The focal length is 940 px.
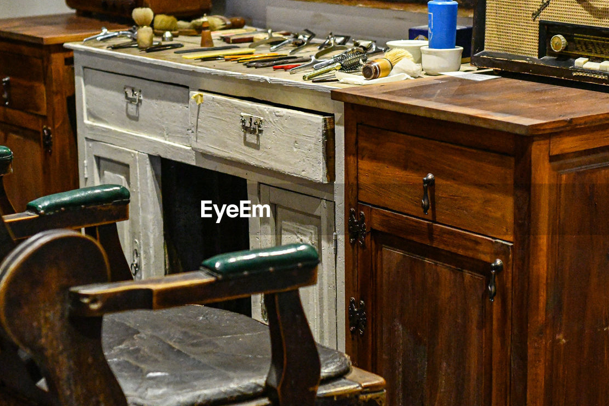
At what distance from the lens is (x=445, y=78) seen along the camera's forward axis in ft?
7.68

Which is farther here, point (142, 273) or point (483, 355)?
point (142, 273)

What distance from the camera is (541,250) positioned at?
188 cm

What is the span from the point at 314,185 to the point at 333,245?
0.16 metres

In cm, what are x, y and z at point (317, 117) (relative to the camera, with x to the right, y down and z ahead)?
(3, -21, 232)

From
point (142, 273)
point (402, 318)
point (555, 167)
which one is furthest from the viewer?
point (142, 273)

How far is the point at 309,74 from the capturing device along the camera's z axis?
7.94 feet

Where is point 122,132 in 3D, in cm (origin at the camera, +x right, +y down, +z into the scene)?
(-59, -23, 306)

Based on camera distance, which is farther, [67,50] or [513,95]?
[67,50]

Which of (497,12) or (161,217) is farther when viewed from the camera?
(161,217)

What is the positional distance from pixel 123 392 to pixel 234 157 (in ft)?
4.25

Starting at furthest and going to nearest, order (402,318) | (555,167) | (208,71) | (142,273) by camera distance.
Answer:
(142,273) > (208,71) > (402,318) > (555,167)

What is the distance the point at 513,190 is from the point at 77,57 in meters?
1.81

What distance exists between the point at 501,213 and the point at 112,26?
81.1 inches

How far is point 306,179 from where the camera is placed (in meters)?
2.43

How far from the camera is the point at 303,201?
2487 millimetres

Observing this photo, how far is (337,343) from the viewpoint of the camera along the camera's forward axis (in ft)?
8.10

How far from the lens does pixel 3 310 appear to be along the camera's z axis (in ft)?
4.24

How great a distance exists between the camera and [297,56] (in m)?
2.81

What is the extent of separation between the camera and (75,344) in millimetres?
1345

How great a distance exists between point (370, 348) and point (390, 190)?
1.34 ft

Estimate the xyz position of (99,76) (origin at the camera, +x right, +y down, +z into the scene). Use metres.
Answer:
(-0.68, -0.42, 3.10)

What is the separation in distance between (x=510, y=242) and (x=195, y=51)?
4.59ft
